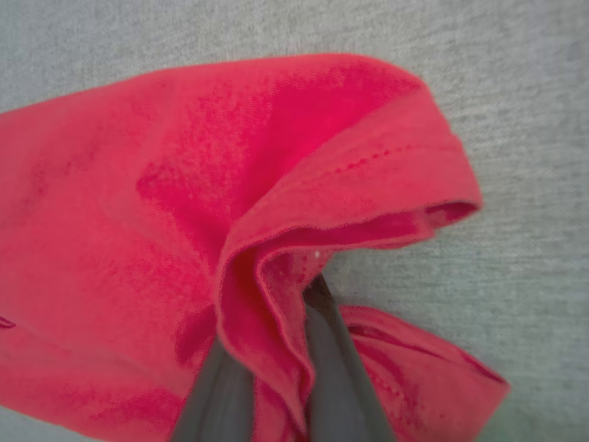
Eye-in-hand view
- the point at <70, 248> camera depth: 12.0 cm
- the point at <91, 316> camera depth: 11.3 cm
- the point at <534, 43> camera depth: 7.9 cm
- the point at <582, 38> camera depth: 7.6 cm
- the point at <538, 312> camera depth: 8.0 cm
